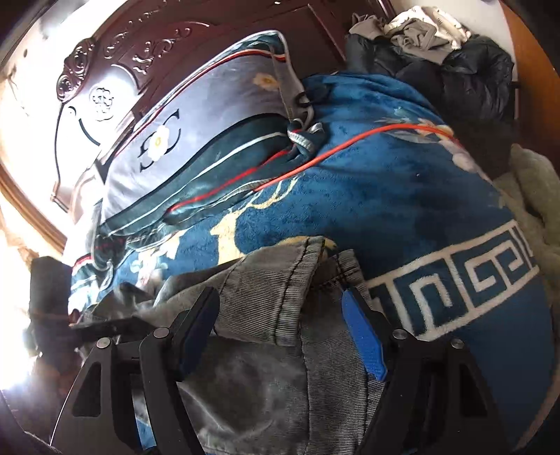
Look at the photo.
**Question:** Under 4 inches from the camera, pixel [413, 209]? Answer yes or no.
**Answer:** no

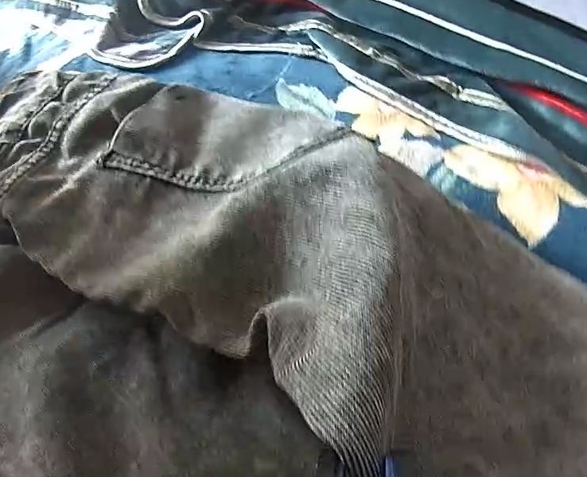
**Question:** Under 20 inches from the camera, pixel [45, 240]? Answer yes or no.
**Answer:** yes

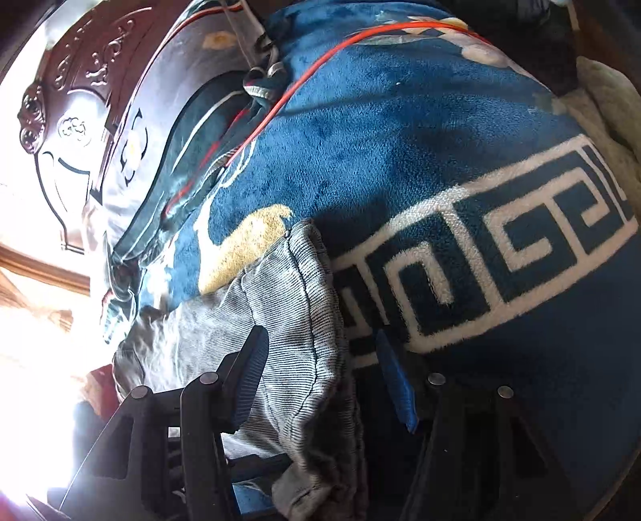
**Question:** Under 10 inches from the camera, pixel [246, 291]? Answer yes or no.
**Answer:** yes

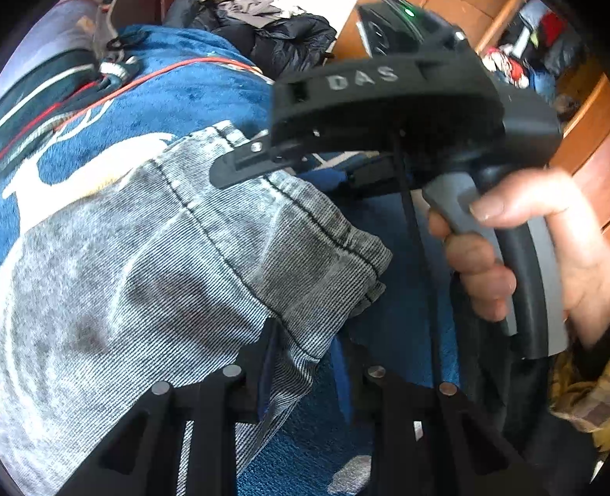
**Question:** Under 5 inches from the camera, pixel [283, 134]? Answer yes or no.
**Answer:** yes

